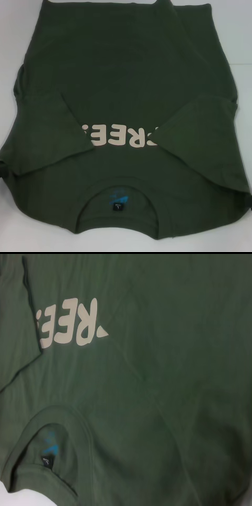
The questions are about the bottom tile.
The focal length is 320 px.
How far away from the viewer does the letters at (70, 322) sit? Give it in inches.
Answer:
Looks like 14.6 inches.
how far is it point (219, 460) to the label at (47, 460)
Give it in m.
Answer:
Around 0.213 metres, point to point.
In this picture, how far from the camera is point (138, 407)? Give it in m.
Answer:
It's 0.273 metres away.
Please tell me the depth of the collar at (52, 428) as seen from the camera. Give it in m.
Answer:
Roughly 0.363 metres.
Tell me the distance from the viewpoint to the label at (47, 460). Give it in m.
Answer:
The depth is 0.359 metres.
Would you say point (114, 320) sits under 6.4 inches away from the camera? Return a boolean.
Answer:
false
